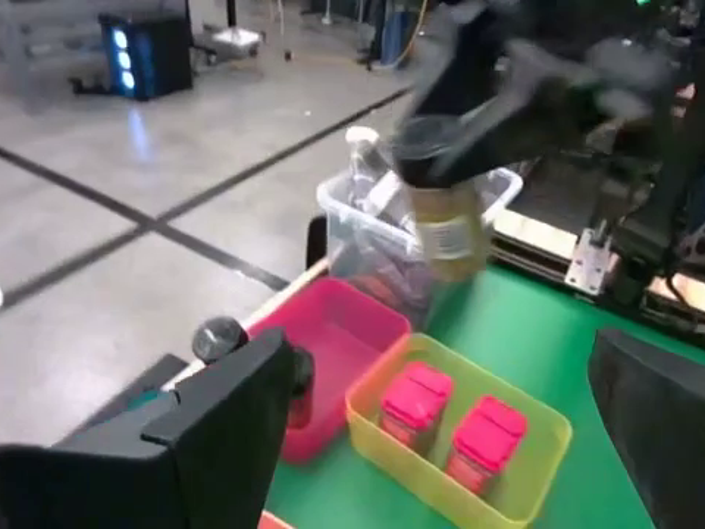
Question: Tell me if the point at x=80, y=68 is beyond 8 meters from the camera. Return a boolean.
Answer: false

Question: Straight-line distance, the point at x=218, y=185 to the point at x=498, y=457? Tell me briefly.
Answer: 2.30 meters

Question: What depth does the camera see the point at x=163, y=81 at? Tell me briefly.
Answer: The point at x=163, y=81 sits about 3.28 meters away.

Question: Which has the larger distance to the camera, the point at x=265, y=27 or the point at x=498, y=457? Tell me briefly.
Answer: The point at x=265, y=27 sits farther back.

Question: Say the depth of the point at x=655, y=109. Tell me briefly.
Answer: Roughly 0.18 meters from the viewpoint.

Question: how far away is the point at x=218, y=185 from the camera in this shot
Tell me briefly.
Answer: It's 2.47 meters away.

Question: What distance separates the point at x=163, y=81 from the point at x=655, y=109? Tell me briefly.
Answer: Approximately 3.58 meters.

